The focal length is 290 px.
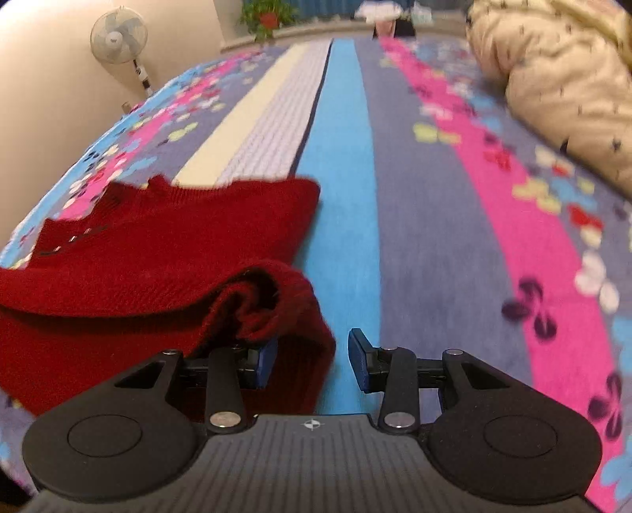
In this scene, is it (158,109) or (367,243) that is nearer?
(367,243)

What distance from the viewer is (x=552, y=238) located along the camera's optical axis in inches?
10.06

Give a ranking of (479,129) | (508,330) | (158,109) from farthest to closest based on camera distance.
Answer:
(158,109) → (479,129) → (508,330)

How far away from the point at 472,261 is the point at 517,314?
0.07 meters

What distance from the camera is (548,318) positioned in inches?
7.85

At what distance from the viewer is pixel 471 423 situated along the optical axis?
0.05 metres

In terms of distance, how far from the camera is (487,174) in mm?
341

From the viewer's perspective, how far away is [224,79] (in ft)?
2.90

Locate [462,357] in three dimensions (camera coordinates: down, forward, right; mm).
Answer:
(30, 84, 48)

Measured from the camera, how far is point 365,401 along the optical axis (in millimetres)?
189

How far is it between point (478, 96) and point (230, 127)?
0.58 m

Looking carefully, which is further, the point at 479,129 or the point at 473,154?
the point at 479,129

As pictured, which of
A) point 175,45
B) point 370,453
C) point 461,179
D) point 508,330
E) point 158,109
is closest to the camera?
point 370,453

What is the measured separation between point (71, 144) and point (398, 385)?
210.0 cm

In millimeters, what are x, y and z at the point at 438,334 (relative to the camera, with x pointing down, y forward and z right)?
(55, 213, 99)

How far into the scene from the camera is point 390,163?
373 mm

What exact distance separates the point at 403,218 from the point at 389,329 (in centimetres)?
13.2

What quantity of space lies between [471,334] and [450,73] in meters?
0.84

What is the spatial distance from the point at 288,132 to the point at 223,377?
1.564 feet

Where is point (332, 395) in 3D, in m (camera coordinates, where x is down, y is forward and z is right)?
(0.093, 0.196, 0.014)

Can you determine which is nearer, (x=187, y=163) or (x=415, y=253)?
(x=415, y=253)

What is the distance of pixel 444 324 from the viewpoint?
0.22 metres

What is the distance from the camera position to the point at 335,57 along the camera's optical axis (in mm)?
891
